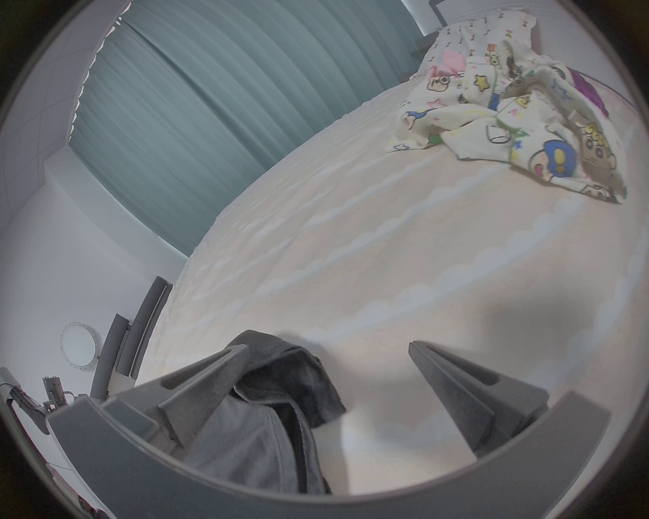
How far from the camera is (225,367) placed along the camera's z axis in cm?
6.8

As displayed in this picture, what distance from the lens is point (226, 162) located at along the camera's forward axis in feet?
4.20

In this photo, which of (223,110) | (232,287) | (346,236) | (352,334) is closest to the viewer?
(352,334)

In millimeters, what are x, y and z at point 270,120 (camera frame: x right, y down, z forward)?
(-406, -1048, 1076)

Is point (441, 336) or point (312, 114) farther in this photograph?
point (312, 114)

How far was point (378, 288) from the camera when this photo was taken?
0.414 feet

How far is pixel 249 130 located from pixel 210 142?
0.37 meters

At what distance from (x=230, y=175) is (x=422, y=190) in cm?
168.4

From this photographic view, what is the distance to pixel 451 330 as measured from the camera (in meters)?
0.08

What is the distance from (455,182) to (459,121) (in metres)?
0.09

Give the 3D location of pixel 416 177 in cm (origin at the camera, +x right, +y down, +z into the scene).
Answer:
(10.3, -9.1, 17.1)

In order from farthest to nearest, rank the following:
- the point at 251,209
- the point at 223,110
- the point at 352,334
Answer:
1. the point at 223,110
2. the point at 251,209
3. the point at 352,334

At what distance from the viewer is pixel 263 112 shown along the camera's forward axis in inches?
40.36

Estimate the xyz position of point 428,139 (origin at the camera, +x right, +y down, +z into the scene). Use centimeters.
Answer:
(13.9, -16.0, 18.4)

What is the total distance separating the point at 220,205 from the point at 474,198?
1.94m

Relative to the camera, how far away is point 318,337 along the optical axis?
0.431ft

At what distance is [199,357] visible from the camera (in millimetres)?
222

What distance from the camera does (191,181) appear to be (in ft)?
4.46

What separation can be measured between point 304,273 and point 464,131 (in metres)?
0.23

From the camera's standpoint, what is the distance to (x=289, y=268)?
21.0 cm

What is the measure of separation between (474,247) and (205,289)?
19.11 inches

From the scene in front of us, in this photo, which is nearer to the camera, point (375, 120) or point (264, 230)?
point (264, 230)

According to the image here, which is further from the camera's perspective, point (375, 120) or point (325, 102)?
point (325, 102)
